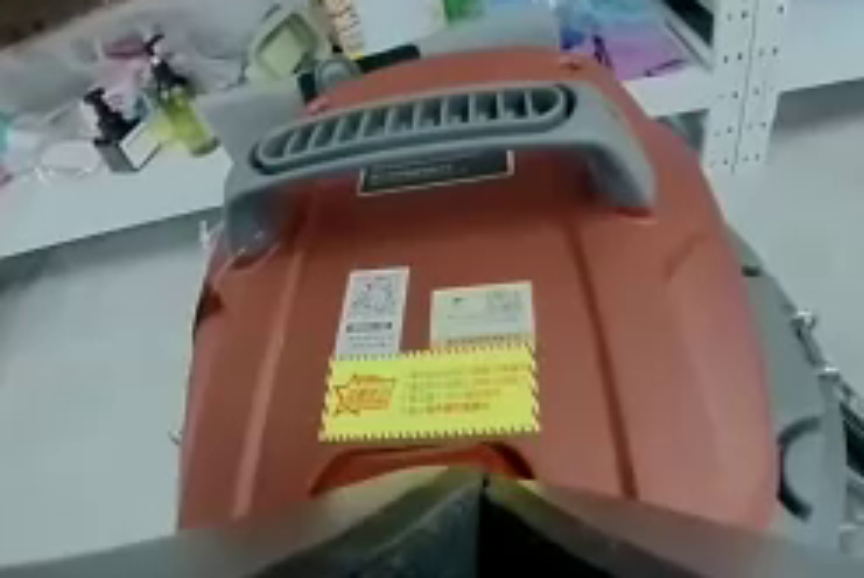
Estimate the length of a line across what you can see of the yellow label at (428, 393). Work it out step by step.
Actual size ≈ 5.8 cm
Edges: (328, 398), (538, 388)
Apparent size = √((538 - 328)² + (398 - 388)²) = 210 px
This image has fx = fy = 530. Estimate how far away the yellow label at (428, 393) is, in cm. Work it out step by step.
Distance from the camera = focal length × actual size / apparent size = 530 × 5.8 / 210 = 14.6 cm
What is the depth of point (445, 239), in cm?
17.4
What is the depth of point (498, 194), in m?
0.184
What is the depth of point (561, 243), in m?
0.168
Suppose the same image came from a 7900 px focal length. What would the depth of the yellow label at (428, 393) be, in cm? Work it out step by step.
Distance from the camera = focal length × actual size / apparent size = 7900 × 5.8 / 210 = 218.2 cm
